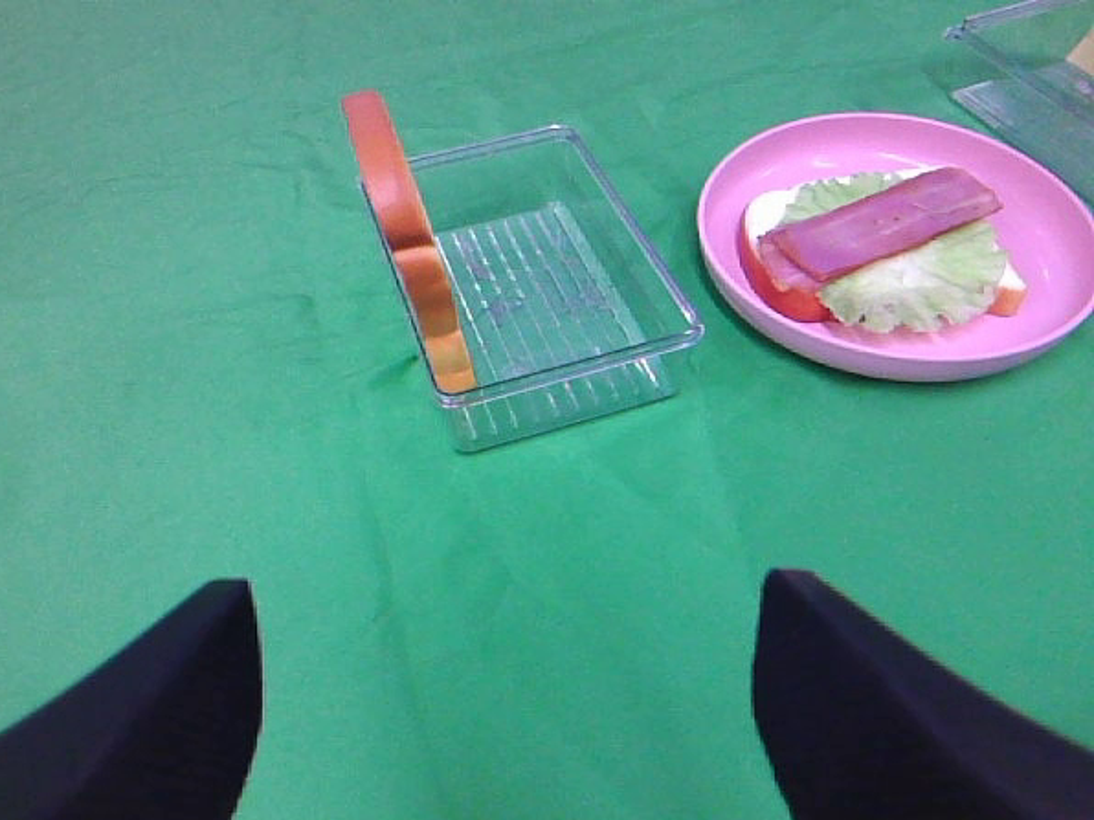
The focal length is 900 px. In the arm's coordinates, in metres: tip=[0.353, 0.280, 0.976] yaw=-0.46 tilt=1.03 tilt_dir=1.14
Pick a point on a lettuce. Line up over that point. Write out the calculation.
Lettuce: at (940, 283)
Where the gripper would land: below the picture
Gap right in the picture ≈ 0.221 m
Gap up in the picture ≈ 0.291 m
Picture right, in the arm's axes = (cos(yaw), sin(yaw)) = (cos(-0.46), sin(-0.46)) = (0.896, -0.444)
Picture up, in the arm's axes = (-sin(yaw), cos(yaw)) = (0.444, 0.896)
Move = gap right × picture right + gap up × picture up = 0.221 × (0.896, -0.444) + 0.291 × (0.444, 0.896) = (0.327, 0.163) m
New position = tip + move = (0.353, 0.280) + (0.327, 0.163) = (0.680, 0.443) m
Length of the move = √(0.327² + 0.163²) = 0.365 m
Lined up before the move (within 0.02 m)? 0.365 ≥ 0.02, so no
